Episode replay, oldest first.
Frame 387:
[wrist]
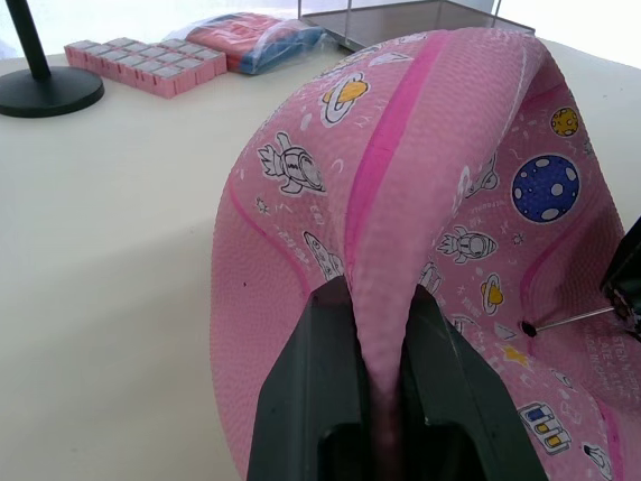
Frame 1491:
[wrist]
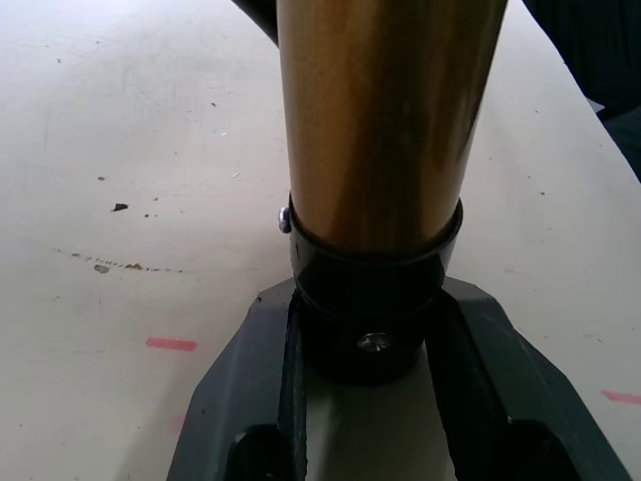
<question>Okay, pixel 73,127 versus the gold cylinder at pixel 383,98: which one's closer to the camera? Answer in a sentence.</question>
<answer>That would be the gold cylinder at pixel 383,98.</answer>
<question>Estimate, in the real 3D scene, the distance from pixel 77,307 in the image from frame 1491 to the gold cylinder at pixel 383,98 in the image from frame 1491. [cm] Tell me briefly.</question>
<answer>roughly 8.8 centimeters</answer>
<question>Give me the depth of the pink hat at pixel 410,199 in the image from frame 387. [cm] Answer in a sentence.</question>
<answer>I'd say 6.6 centimeters.</answer>
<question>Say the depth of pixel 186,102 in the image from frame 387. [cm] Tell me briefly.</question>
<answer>Roughly 40.8 centimeters.</answer>
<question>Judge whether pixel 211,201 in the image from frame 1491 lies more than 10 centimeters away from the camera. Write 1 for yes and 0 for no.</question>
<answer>1</answer>
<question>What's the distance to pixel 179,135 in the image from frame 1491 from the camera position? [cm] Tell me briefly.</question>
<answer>Estimated at 15.1 centimeters.</answer>
